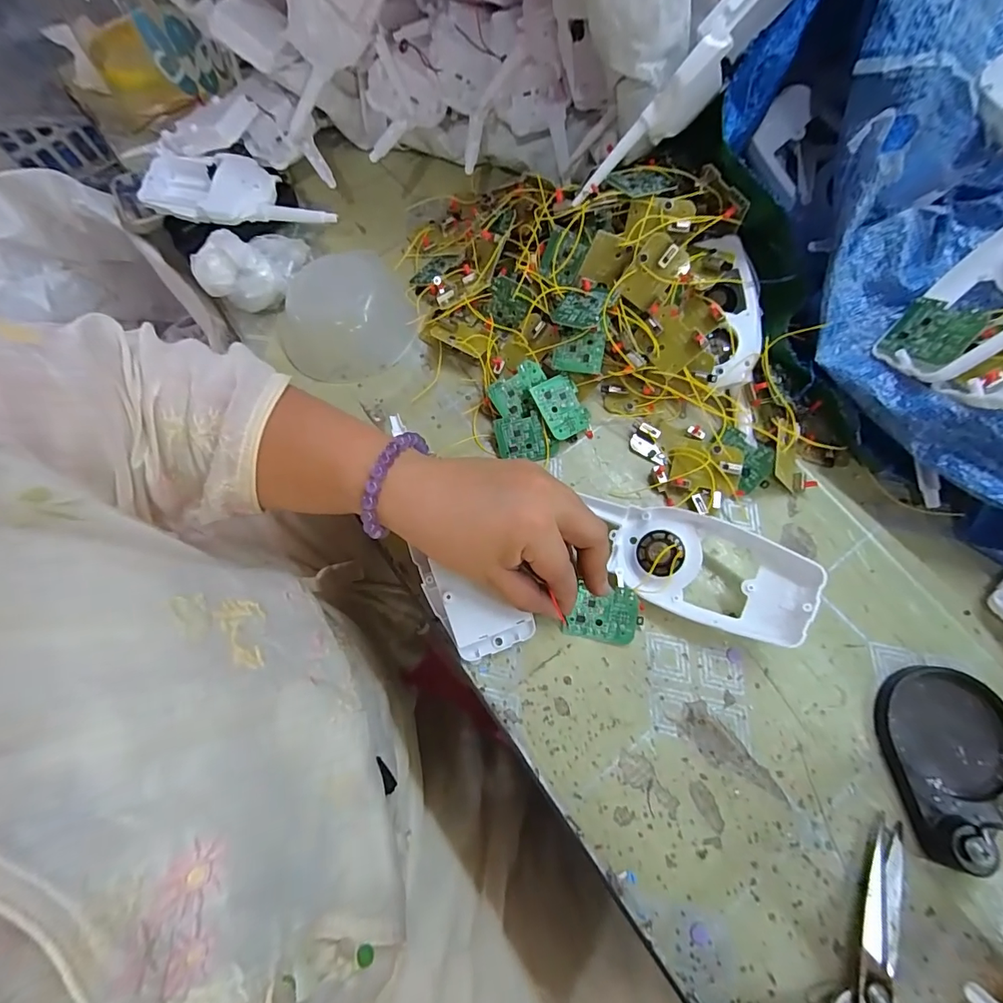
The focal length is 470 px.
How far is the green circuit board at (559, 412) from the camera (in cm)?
33.1
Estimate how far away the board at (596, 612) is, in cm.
28.5
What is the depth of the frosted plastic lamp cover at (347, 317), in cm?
35.8
